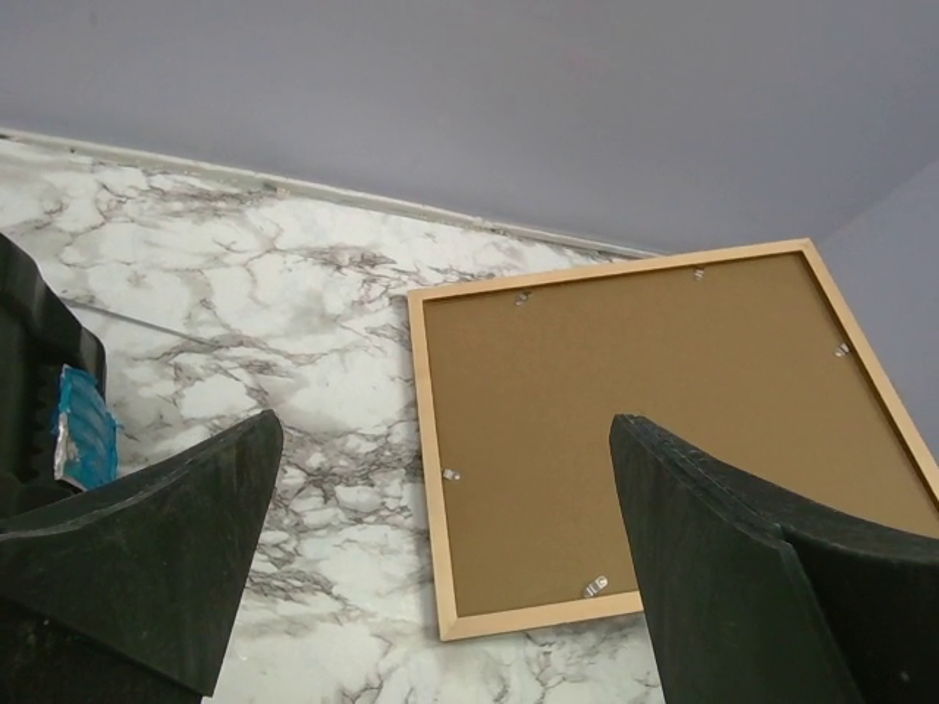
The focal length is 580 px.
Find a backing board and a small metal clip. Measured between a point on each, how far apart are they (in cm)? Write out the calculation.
Backing board: pixel (715, 345), depth ≈ 55.8 cm
Small metal clip: pixel (597, 585), depth ≈ 46.8 cm
Offset across the image ≈ 24.0 cm
Depth offset = 55.8 - 46.8 = 9.0 cm
Distance = √(offset across the image² + depth offset²) = √(24.0² + 9.0²) = 25.6 cm
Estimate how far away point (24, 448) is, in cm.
26.4
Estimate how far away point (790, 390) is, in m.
0.532
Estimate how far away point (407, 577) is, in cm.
47.2
